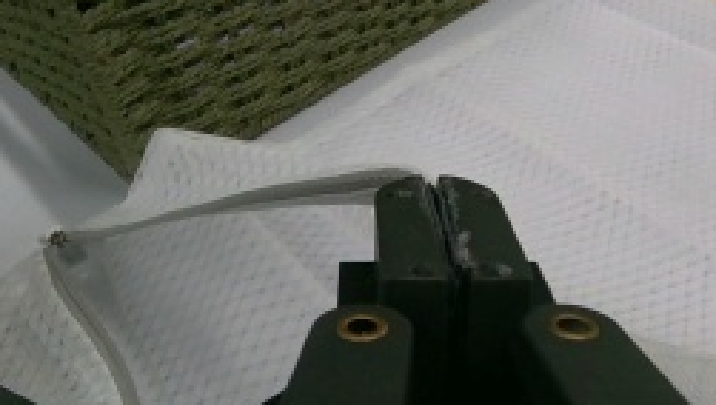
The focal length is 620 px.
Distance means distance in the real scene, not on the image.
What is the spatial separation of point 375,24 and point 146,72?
134 millimetres

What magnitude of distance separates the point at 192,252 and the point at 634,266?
0.182 metres

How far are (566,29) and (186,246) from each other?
260 mm

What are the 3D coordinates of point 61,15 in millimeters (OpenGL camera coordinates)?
(-111, 70, -239)

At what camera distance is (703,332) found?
222mm

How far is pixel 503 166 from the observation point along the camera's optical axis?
0.292 metres

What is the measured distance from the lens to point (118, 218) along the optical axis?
27.4 cm

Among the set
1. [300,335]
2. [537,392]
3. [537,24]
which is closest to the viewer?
[537,392]

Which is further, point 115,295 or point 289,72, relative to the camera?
point 289,72

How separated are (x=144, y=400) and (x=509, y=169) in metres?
0.183

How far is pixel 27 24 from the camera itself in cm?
30.6

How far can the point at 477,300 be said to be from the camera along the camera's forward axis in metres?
0.078

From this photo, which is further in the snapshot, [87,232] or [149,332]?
[87,232]

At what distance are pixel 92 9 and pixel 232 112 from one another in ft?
0.268

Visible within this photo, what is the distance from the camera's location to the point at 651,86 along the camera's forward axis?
0.327 meters

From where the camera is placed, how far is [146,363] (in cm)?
23.3

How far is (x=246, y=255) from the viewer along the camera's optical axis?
260mm

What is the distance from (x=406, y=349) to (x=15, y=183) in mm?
302

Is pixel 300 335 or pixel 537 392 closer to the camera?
pixel 537 392

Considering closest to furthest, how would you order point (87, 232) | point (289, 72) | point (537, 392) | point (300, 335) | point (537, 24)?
point (537, 392), point (300, 335), point (87, 232), point (289, 72), point (537, 24)

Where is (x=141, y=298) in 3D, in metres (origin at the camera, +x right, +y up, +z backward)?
(-0.086, -0.038, -0.253)

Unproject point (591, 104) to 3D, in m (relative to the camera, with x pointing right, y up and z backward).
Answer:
(0.124, 0.052, -0.320)

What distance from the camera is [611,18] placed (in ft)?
1.246
